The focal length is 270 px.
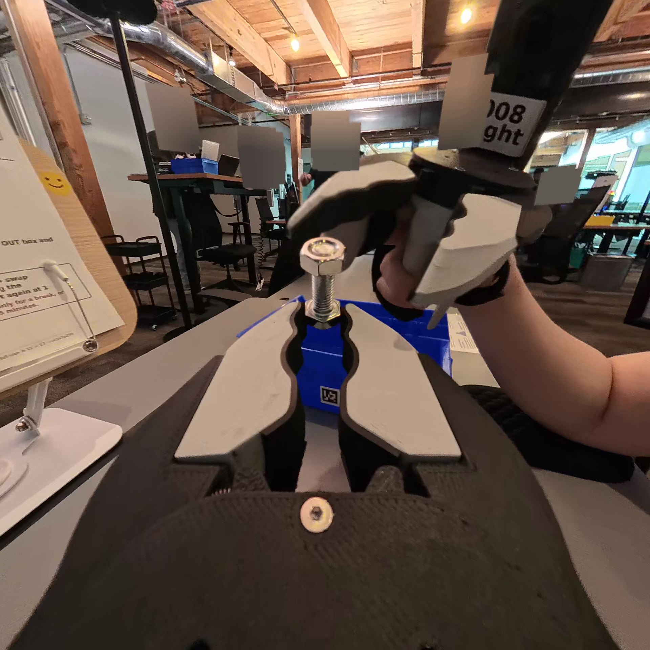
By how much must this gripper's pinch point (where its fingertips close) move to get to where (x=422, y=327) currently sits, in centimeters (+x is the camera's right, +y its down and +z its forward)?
(17.5, 1.4, 34.7)

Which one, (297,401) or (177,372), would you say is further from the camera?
(177,372)

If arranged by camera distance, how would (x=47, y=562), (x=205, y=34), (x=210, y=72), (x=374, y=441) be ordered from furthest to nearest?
1. (x=205, y=34)
2. (x=210, y=72)
3. (x=47, y=562)
4. (x=374, y=441)

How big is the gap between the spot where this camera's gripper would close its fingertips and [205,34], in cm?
637.3

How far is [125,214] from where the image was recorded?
14.901ft

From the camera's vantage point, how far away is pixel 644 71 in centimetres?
397.9

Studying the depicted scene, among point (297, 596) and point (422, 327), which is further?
point (422, 327)

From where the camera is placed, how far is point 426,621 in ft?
0.13

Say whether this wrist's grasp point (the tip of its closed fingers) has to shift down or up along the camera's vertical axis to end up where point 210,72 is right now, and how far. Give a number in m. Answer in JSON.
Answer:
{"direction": "up", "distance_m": 3.476}

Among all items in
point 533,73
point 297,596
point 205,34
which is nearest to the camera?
point 297,596

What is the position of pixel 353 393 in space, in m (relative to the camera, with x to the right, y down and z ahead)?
(0.008, 0.020, 0.079)

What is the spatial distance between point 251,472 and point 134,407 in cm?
43.6

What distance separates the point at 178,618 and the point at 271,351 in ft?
0.21

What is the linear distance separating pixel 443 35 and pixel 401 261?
6396 millimetres

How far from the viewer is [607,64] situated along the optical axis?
4.06 m

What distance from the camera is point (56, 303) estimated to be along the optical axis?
270 mm

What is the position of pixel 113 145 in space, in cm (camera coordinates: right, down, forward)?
(-328.8, -279.3, 424.1)

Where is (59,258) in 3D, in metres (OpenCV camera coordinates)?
(-0.275, -0.069, 0.282)

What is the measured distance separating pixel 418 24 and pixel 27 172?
203.09 inches

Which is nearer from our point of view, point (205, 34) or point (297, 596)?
point (297, 596)

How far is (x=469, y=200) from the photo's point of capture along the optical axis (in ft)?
0.44

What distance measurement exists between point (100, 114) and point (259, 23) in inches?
107.33

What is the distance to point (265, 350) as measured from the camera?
9.6cm

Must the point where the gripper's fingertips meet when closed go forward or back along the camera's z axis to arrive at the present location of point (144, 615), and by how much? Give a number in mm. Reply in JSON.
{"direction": "back", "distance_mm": 105}

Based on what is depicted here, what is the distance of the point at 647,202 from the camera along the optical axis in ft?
13.51

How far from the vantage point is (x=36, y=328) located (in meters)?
0.25

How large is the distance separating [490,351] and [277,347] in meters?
0.27
